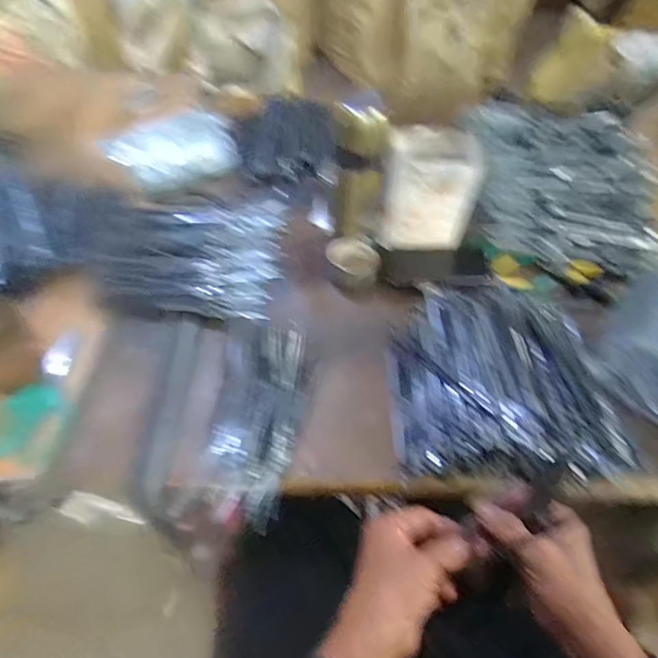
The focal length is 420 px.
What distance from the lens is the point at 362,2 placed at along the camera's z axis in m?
2.001

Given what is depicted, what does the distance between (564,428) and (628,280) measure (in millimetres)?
310

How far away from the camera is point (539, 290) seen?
621 millimetres

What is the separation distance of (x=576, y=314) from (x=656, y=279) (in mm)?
118

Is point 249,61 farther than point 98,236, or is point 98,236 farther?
point 249,61

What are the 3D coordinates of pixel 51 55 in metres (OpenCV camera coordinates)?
(-0.796, -0.786, 1.212)

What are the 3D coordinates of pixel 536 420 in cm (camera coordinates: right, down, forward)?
(21.7, 9.6, 44.1)

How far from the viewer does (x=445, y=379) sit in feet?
1.587

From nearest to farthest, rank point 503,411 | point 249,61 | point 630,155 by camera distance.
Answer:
point 503,411
point 630,155
point 249,61

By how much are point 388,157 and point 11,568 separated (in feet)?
3.879

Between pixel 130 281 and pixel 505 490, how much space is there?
53.6cm

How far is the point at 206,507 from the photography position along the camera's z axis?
1.398ft

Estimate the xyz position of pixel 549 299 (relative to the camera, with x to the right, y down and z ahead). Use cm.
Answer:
(32.1, -4.3, 61.4)

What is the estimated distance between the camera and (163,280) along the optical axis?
589 mm

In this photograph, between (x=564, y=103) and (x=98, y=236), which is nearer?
(x=98, y=236)

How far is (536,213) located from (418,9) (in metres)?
1.656

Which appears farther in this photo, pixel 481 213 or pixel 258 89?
pixel 258 89

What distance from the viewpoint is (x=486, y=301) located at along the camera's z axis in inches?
22.27

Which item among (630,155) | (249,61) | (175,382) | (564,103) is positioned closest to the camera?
(175,382)

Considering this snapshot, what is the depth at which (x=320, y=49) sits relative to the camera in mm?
2387

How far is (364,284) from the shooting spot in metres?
0.619

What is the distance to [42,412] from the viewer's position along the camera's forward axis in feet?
1.670

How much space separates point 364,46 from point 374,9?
0.208 meters
